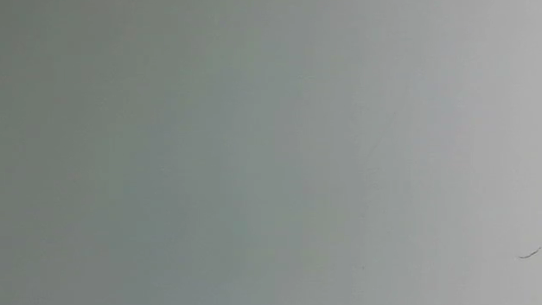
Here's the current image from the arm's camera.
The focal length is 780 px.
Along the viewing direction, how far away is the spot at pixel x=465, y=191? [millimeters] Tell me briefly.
Depth: 772 mm.
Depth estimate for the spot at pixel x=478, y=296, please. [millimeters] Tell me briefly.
Its depth is about 769 mm.
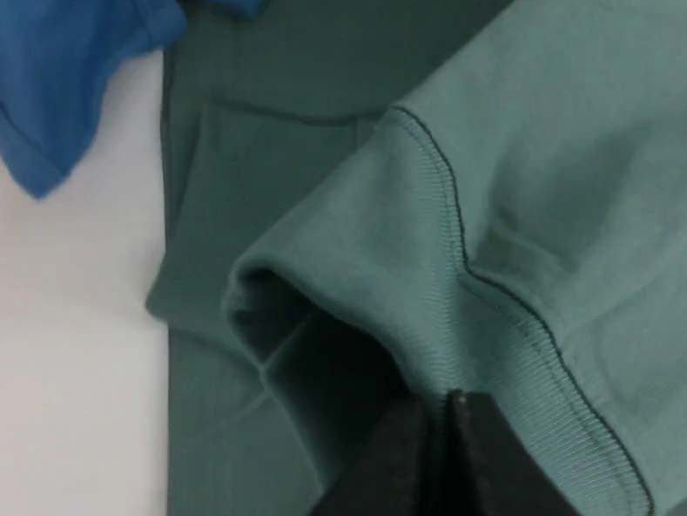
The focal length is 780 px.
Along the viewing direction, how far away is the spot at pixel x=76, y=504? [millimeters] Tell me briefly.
Depth: 293 mm.
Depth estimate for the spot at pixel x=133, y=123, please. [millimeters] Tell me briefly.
Its depth is about 292 mm.
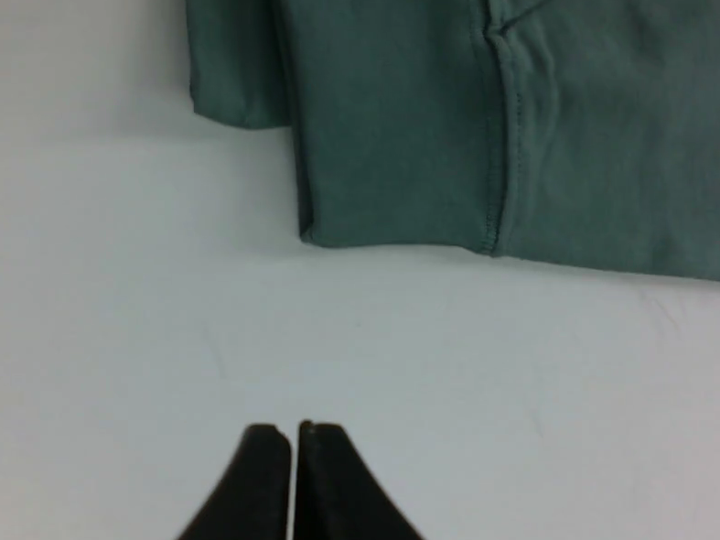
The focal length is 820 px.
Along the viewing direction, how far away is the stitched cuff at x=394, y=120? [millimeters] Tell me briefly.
Depth: 225 mm.
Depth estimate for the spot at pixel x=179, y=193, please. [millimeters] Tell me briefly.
Its depth is about 223 mm.
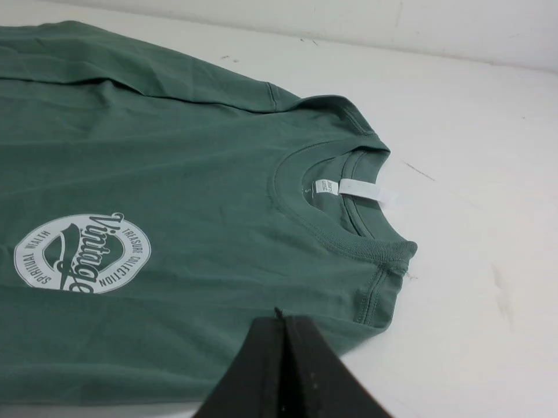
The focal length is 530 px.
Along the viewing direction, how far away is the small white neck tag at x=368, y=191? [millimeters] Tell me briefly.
Depth: 441 mm.
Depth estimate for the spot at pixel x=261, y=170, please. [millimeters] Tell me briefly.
Its depth is about 438 mm.
